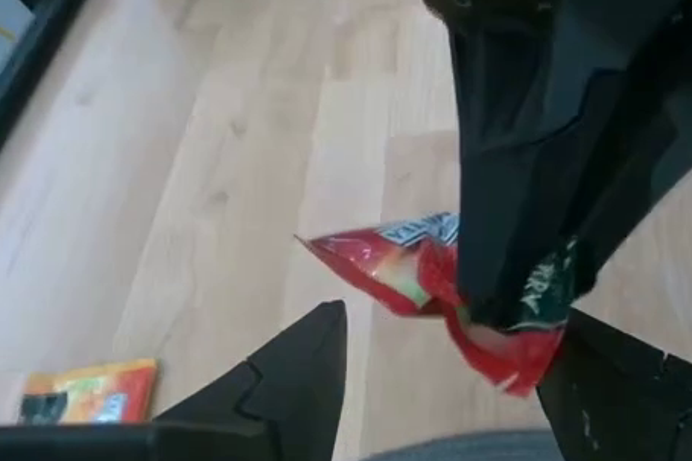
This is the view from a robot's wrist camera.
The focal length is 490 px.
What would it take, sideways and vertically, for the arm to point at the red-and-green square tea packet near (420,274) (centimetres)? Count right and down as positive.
(-0.3, -0.9)
